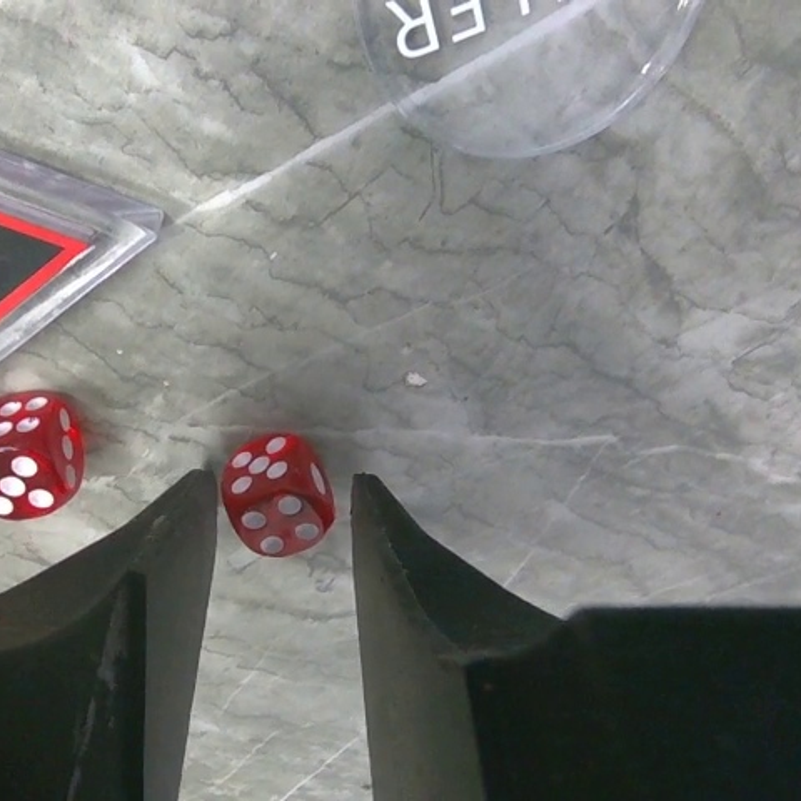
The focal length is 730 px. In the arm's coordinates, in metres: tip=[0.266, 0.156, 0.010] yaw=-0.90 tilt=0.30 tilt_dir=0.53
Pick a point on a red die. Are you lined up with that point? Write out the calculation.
Red die: at (276, 493)
Spot straight below the gripper: (279, 487)
Error right in the picture ≈ -0.001 m
Error up in the picture ≈ 0.006 m
Picture right, in the arm's axes = (cos(yaw), sin(yaw)) = (cos(-0.90), sin(-0.90)) = (0.622, -0.783)
Picture up, in the arm's axes = (-sin(yaw), cos(yaw)) = (0.783, 0.622)
Move = error right · picture right + error up · picture up = -0.001 · (0.622, -0.783) + 0.006 · (0.783, 0.622) = (0.004, 0.005) m
Goal = tip + move = (0.266, 0.156) + (0.004, 0.005) = (0.270, 0.161) m
Length of the move = √(0.004² + 0.005²) = 0.006 m
Lined up (within 0.02 m)? 0.006 < 0.02, so yes
